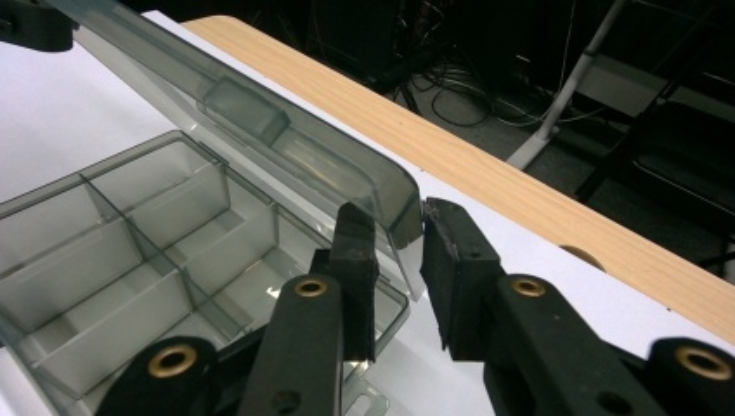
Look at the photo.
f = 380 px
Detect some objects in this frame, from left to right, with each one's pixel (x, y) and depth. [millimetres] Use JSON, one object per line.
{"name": "clear plastic compartment box", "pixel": [198, 227], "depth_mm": 254}
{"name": "black chair", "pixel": [680, 155], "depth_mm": 829}

